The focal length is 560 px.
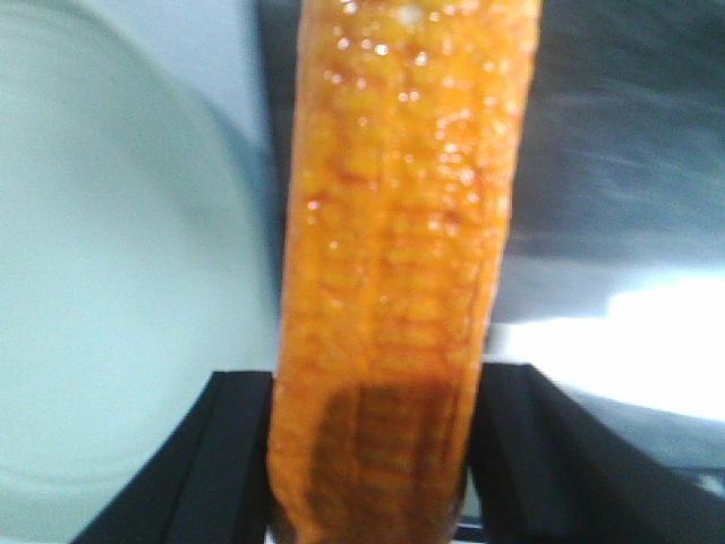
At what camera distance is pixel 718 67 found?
136mm

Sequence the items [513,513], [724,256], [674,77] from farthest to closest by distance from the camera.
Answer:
[724,256]
[674,77]
[513,513]

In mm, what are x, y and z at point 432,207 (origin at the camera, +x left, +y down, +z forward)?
(-11, -8, 85)

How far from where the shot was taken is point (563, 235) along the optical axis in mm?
169

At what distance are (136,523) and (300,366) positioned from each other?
3.1 centimetres

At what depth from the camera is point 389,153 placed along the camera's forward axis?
0.274ft

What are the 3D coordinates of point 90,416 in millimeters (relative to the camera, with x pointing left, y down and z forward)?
(103, 60, 215)

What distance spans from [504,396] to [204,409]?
5.2 cm

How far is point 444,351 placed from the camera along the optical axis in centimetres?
8.8

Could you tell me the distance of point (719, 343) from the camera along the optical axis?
6.62 inches

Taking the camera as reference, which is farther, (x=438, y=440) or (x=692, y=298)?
(x=692, y=298)

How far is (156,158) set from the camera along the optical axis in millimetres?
187

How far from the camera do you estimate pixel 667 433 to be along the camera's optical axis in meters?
0.18

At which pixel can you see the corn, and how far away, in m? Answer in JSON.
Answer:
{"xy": [397, 261], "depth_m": 0.085}

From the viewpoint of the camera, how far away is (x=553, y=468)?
86 mm

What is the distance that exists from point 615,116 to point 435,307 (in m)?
0.09

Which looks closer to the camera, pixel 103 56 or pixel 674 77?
pixel 674 77
